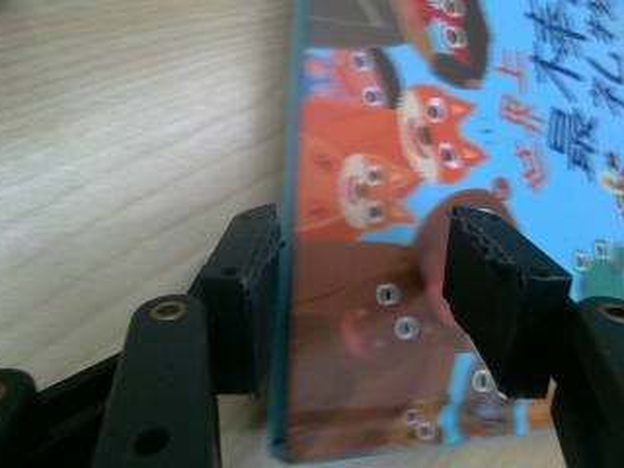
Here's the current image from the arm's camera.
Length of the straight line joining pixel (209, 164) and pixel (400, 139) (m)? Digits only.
0.053

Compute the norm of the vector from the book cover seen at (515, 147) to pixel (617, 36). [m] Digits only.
0.100

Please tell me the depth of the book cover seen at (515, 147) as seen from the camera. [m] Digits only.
0.143

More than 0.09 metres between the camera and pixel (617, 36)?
yes

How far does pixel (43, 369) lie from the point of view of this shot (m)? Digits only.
0.088

